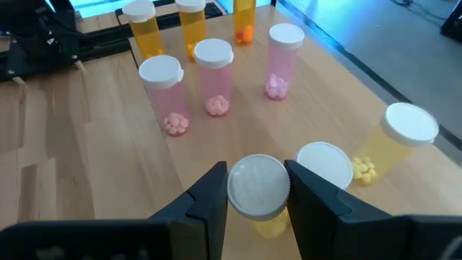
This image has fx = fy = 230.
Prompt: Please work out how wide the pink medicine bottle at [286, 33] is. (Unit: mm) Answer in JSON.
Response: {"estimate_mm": 23}

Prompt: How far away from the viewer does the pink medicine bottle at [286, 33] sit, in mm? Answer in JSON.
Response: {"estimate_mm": 174}

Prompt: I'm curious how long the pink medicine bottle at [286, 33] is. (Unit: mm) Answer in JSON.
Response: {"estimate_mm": 65}

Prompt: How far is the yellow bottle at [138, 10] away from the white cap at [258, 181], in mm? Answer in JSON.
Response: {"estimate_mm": 182}

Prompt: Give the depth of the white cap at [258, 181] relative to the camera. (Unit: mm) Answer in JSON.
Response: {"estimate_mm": 94}

